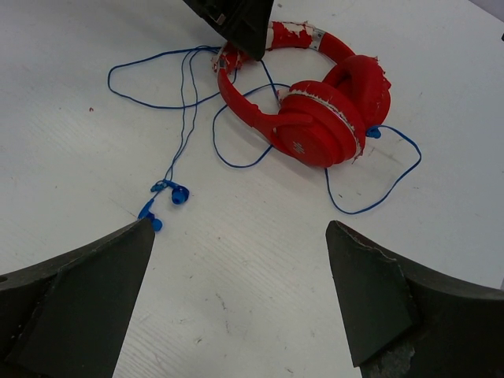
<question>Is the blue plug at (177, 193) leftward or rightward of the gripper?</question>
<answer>Looks like left.</answer>
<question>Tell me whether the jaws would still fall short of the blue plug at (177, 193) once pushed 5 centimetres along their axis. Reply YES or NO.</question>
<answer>YES</answer>
